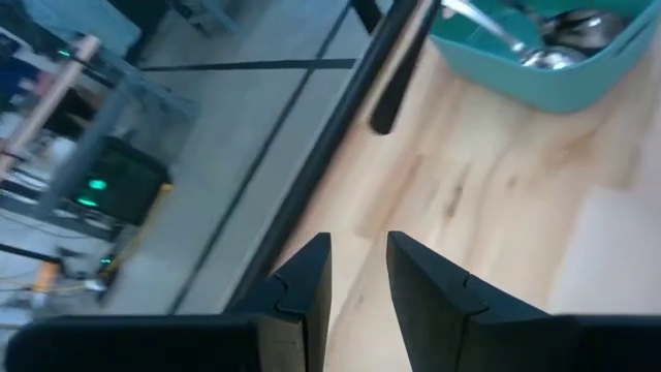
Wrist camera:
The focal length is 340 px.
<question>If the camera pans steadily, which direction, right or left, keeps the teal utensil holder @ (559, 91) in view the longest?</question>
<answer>right</answer>
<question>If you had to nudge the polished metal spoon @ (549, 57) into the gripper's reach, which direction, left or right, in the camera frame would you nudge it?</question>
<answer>left</answer>
